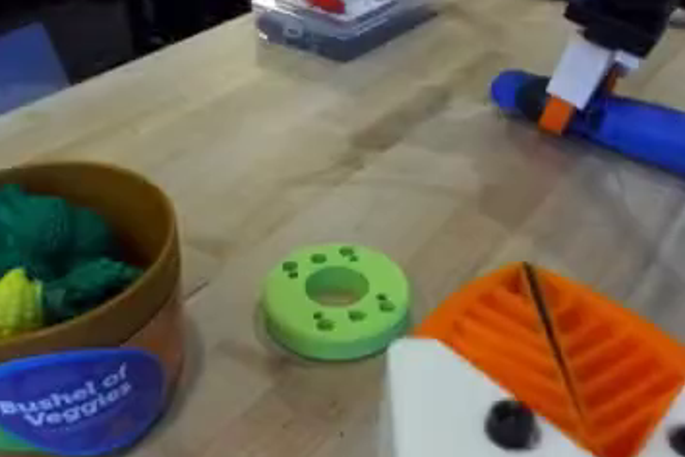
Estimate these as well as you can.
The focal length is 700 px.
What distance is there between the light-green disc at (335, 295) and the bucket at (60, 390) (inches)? roughly 7.3 in
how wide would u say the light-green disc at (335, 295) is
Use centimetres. roughly 8.5 cm
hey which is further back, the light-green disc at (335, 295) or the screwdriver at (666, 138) the screwdriver
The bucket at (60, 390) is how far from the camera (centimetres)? roughly 29.2 cm
